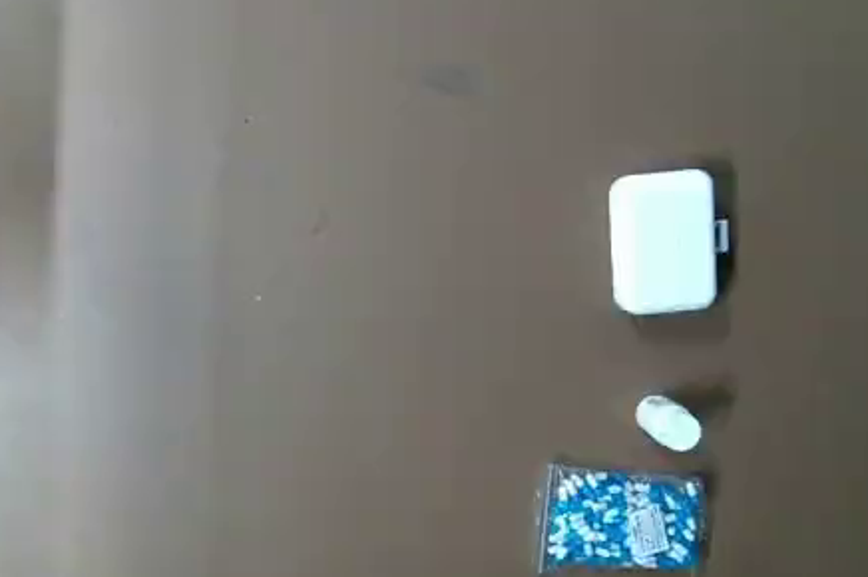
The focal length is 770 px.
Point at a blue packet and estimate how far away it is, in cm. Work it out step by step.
Pixel: (606, 518)
Edge pixels: (544, 518), (705, 518)
Size in pixels = 705 - 544 = 161 px
Physical size ≈ 13.7 cm
Distance from the camera = focal length · physical size / size in pixels = 770 · 13.7 / 161 = 65.5 cm
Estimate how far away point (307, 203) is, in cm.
61.9
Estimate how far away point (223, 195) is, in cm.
61.9
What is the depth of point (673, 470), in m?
0.650
